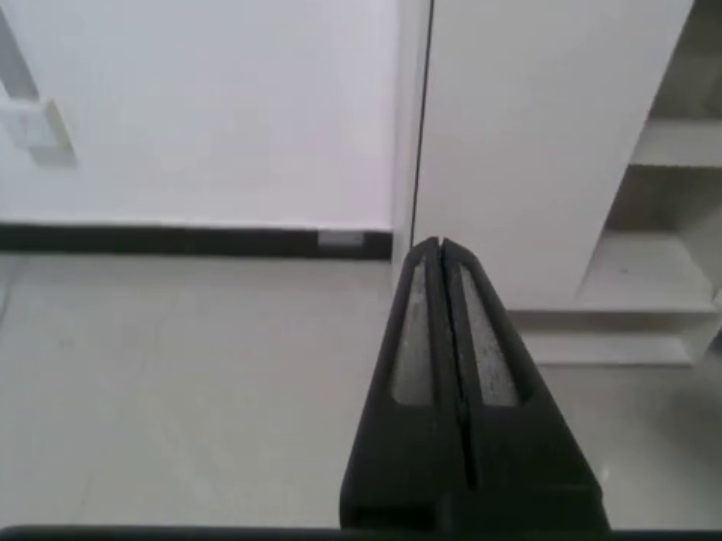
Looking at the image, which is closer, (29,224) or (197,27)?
(197,27)

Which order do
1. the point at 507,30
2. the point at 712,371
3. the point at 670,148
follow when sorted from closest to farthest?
the point at 507,30 → the point at 670,148 → the point at 712,371

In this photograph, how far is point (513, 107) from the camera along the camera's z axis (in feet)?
1.518

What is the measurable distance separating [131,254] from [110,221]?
6.6 centimetres

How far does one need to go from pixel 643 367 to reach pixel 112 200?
0.901m

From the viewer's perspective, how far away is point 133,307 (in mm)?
808

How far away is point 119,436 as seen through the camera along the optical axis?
0.656m

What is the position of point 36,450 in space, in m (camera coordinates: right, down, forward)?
(-0.413, 0.230, 0.646)

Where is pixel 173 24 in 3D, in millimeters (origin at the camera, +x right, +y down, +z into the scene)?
(-245, -323, 660)

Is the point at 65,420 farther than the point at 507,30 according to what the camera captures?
Yes

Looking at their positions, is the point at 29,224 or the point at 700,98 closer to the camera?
the point at 700,98

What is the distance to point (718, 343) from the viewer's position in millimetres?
768

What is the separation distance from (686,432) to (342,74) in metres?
0.714

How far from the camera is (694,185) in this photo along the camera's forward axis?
0.702m

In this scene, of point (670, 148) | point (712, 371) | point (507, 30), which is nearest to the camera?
point (507, 30)

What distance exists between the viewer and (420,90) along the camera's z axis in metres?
0.448

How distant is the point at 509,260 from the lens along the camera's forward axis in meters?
0.591

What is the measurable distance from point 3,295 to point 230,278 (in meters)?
0.356

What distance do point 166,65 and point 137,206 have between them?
0.248m

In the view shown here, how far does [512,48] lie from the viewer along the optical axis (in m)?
0.427

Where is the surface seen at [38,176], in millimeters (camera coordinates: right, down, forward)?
(-506, -147, 801)

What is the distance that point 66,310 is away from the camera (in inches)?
31.66

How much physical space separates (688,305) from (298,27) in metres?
0.660
